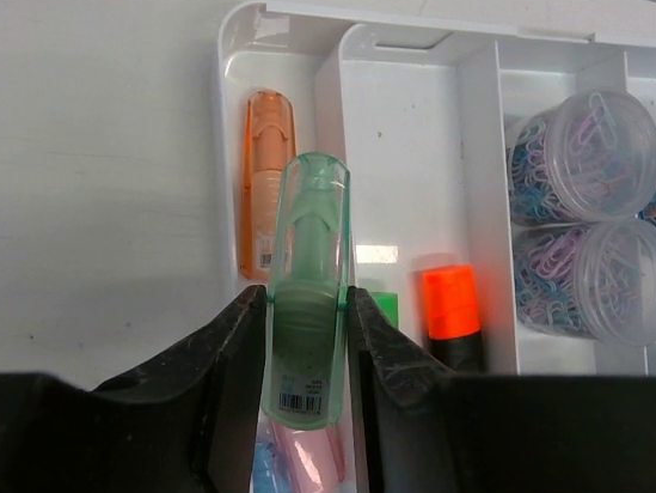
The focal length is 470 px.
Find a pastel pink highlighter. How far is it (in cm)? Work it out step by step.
Pixel: (313, 452)
Edges: (288, 463), (341, 449)
Size in the image = √((341 - 288)² + (463 - 449)²) = 55 px
Physical size ≈ 2.5 cm
Depth = focal length · physical size / size in the image = 470 · 2.5 / 55 = 21.4 cm
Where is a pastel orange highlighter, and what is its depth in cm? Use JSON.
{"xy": [270, 138], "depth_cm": 20.5}
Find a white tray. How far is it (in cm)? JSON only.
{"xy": [411, 99], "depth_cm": 23.7}
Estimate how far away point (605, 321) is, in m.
0.212
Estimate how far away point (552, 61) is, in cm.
24.8
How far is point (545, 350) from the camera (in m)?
0.259
